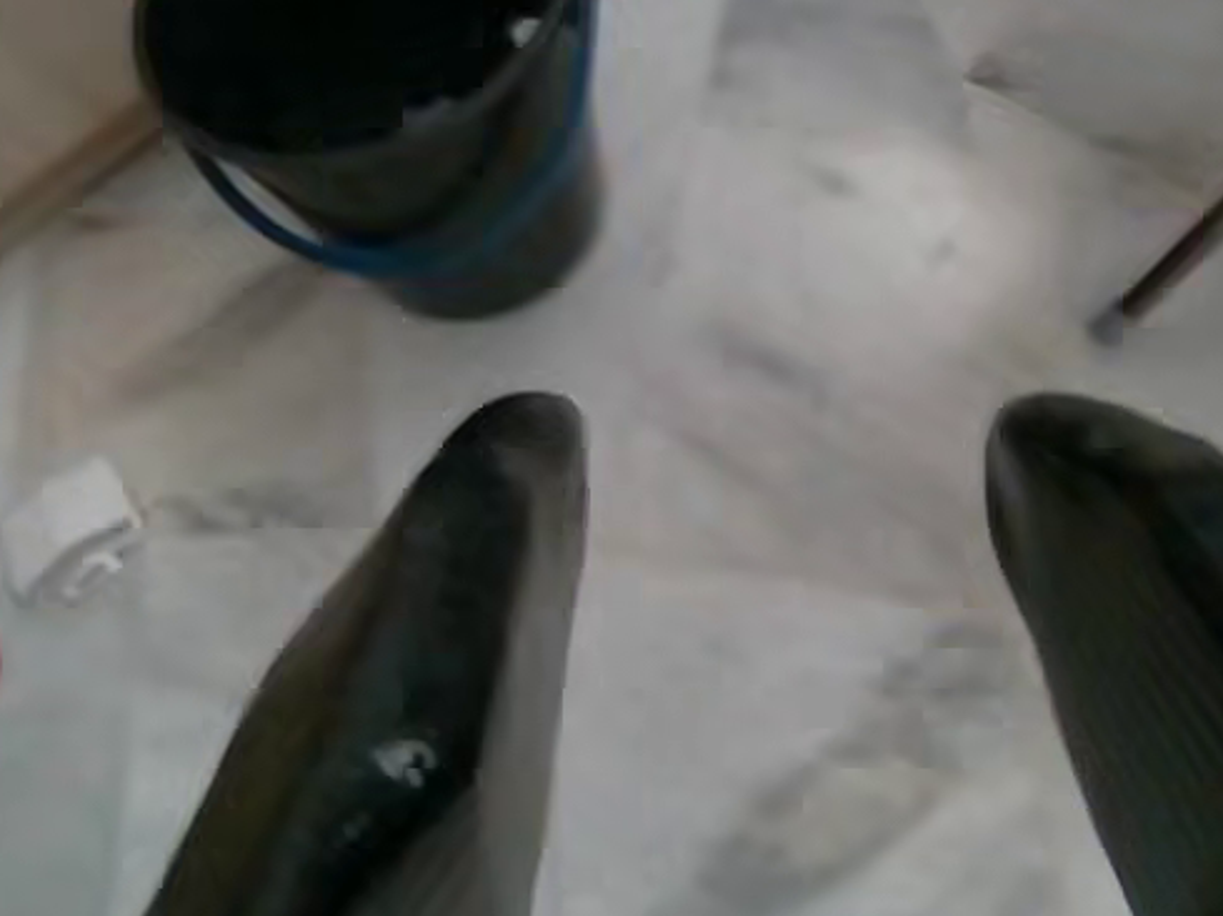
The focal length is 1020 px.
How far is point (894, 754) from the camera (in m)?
0.669
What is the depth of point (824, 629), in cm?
70.2
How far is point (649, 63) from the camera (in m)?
0.890
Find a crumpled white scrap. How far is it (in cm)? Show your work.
Location: (76, 529)
Edge pixels: (6, 566), (132, 503)
Size in pixels = sqrt((132 - 6)**2 + (566 - 503)**2) = 141 px
True size ~ 10.9 cm
Distance = focal length * true size / size in pixels = 1020 * 10.9 / 141 = 78.9 cm
